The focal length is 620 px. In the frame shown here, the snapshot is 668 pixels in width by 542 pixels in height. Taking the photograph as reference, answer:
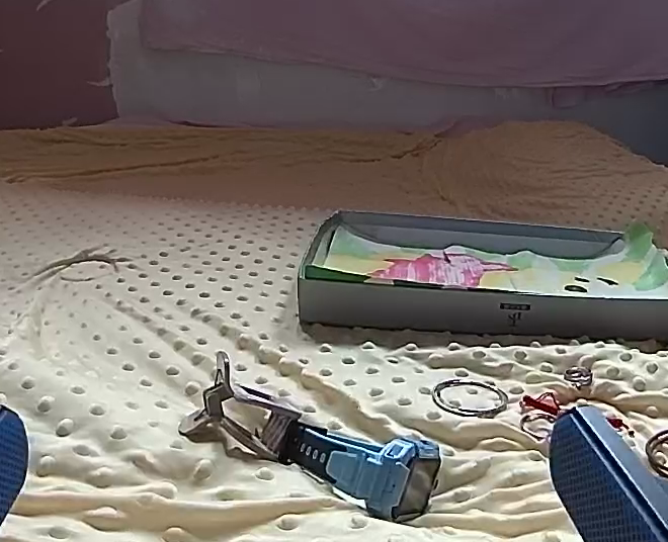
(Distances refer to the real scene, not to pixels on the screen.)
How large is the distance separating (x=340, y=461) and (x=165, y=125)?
46.38 inches

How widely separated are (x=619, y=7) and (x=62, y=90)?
4.414ft

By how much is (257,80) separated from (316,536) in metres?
1.244

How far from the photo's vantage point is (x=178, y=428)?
1.018ft

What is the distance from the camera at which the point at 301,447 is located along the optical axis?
0.995ft

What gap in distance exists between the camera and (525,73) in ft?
4.291

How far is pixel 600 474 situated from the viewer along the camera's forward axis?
0.302 feet

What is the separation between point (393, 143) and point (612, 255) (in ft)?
2.403

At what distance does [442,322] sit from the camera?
45.1 cm

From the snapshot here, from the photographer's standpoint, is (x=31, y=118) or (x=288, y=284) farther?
(x=31, y=118)

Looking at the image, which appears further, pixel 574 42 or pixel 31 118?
pixel 31 118

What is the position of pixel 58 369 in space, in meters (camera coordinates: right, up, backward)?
(-0.157, -0.058, -0.329)

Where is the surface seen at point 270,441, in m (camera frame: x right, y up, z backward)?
(-0.031, -0.087, -0.309)

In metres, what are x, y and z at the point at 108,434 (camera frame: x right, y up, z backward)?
(-0.110, -0.082, -0.287)

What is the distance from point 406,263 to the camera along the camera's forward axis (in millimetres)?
608

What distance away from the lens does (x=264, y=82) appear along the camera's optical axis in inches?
53.26

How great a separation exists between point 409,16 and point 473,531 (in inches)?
48.25

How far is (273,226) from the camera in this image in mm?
677

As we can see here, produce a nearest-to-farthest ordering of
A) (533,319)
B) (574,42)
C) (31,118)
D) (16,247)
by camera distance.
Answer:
1. (533,319)
2. (16,247)
3. (574,42)
4. (31,118)

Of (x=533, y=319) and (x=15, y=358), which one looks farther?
(x=533, y=319)

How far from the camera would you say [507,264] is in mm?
615

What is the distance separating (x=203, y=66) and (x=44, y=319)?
104.7cm

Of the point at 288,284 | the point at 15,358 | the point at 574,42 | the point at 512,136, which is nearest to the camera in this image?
the point at 15,358
